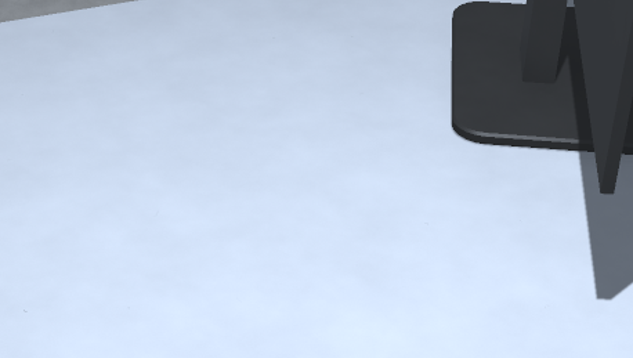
I'd like to know the distance between the spot at (442, 3) and the monitor at (611, 4).

39.7 centimetres

Between the spot at (612, 104) and the spot at (512, 114), what's the distance?

25.7 centimetres

Depth estimate for the monitor at (611, 4), please.

91.2 centimetres

How far back from the lens is the spot at (512, 114)?

112.9 centimetres

Does the spot at (42, 73) lie beyond 57 centimetres of the camera?

yep

What depth would a depth sensor at the camera report for the spot at (499, 87)?

116.2 centimetres

